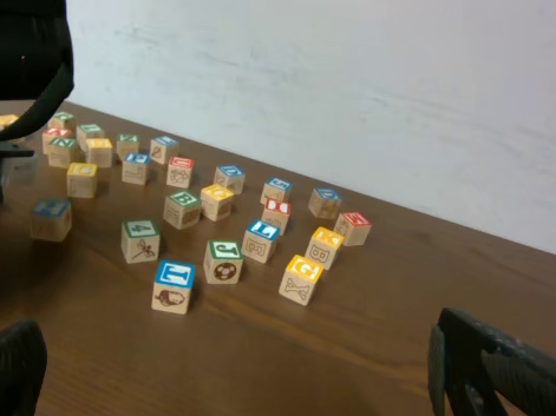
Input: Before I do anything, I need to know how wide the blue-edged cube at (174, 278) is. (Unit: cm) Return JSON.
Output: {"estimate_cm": 3.1}
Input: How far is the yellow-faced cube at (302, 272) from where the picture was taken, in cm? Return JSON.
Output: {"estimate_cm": 35.8}
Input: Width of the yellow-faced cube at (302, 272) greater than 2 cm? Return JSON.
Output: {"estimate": true}
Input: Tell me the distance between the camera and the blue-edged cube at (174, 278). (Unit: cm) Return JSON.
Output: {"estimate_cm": 31.5}
